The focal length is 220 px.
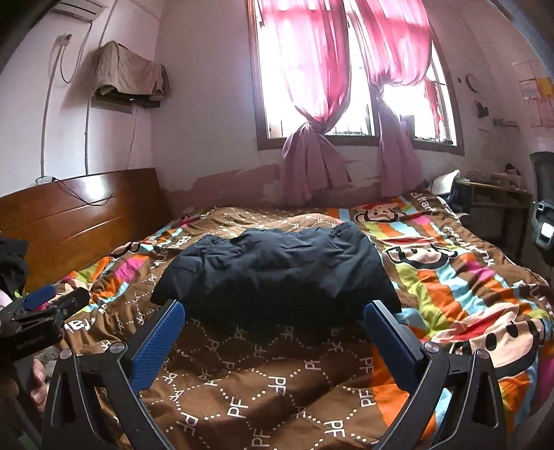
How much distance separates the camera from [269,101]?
1398 millimetres

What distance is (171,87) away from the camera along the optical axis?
139.7 cm

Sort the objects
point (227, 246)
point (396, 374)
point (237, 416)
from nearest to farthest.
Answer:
point (396, 374) < point (237, 416) < point (227, 246)

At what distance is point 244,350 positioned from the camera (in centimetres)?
37.1

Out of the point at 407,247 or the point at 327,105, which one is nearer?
the point at 407,247

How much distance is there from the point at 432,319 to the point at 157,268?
925mm

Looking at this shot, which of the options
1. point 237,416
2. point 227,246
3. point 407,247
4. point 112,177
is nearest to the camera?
point 237,416

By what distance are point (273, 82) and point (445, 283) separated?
159.0 cm

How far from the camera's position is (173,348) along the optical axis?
358 mm

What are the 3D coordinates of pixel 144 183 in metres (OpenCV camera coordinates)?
(-0.982, -0.329, 1.367)

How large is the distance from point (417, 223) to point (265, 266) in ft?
3.120

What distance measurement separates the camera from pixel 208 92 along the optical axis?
1.402m

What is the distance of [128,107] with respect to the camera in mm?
1166

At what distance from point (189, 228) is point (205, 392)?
41.21 inches

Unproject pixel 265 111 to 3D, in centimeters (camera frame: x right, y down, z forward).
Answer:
(-8.4, -83.4, 141.3)

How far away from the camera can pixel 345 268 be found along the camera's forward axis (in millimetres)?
414

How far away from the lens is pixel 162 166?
5.164ft

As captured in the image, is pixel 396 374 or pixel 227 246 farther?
pixel 227 246

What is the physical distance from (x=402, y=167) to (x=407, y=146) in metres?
0.170

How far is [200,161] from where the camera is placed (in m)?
1.553

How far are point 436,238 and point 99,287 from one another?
146.2 centimetres

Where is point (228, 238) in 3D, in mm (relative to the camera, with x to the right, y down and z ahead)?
(-199, 52, 860)

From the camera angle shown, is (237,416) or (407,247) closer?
(237,416)
